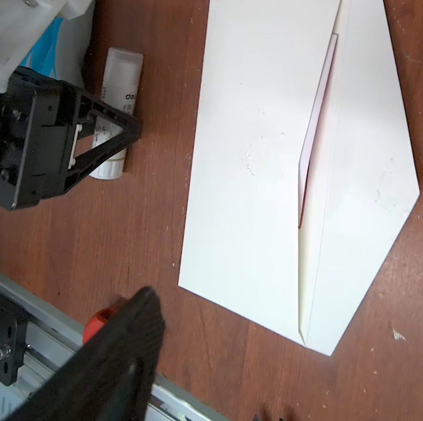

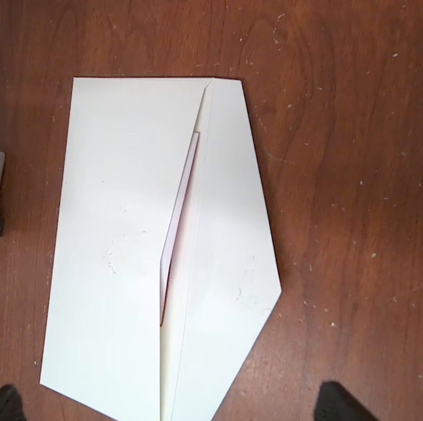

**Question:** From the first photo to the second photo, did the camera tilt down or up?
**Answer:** up

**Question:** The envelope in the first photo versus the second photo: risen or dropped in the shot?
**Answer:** risen

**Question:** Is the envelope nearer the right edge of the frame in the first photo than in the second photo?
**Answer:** yes

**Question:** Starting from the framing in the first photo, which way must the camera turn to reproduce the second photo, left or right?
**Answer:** right

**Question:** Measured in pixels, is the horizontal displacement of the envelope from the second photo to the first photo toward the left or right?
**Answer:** right

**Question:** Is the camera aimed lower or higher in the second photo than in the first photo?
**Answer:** higher

